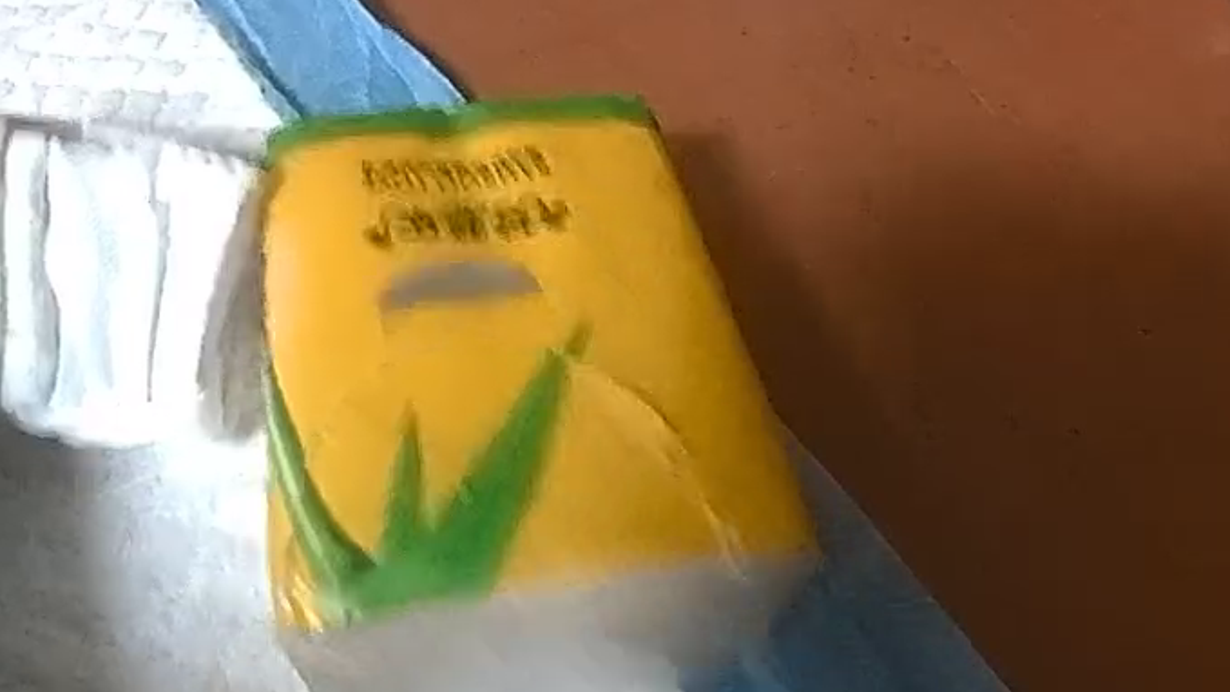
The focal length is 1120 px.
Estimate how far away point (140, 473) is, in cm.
14.4
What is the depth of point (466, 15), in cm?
20.3
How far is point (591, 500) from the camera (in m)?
0.10
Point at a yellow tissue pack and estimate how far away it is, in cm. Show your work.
Location: (531, 480)
Endpoints: (268, 423), (757, 380)
Size in pixels = sqrt((757 - 268)**2 + (423 - 380)**2) = 491 px
True size ~ 5.1 cm
Distance from the camera = focal length * true size / size in pixels = 1120 * 5.1 / 491 = 11.6 cm
